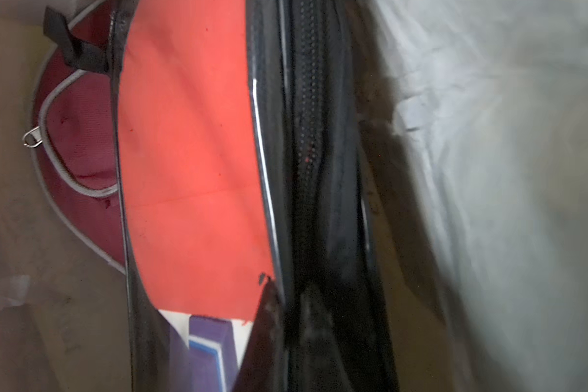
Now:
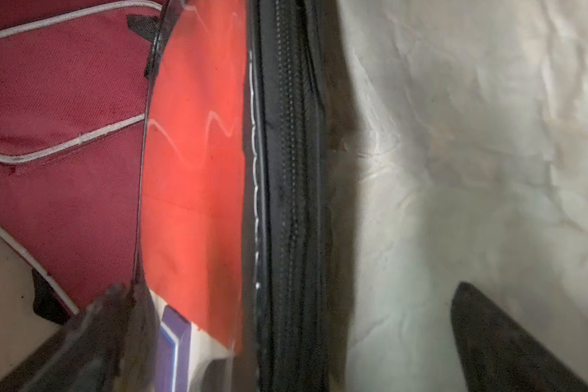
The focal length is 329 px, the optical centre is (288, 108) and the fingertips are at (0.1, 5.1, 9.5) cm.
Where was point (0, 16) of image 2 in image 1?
[68, 63]
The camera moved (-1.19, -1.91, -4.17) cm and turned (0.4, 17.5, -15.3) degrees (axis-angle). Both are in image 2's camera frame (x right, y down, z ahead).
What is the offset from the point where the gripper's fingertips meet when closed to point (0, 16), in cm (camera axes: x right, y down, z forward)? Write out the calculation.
Same point in image 1: (68, 63)
Lens distortion: small
With the camera's turn undone = (68, 63) rotated by (-0.4, -17.5, 15.3) degrees = (-91, -39)
Disparity in x = -91 - 0 = -91 px
Pixels from centre = -91 - 288 = -379 px
Depth = (focal length · move right - pixels from centre · move ahead) / disparity = (329 · (-1.19) - (-379) · (-4.17)) / (-91) = (-391.51 - 1580.43) / (-91) = -1971.94 / (-91) = 21.7 cm
Right of the camera ≈ -19.0 cm
Down from the camera ≈ -5.6 cm
From the fingertips = (right, down, depth) - fingertips = (-19.0, -5.6, 21.7) - (0.1, 5.1, 9.5) = (-19.1, -10.7, 12.2) cm
If I closed now, would that point be between the fingertips? no
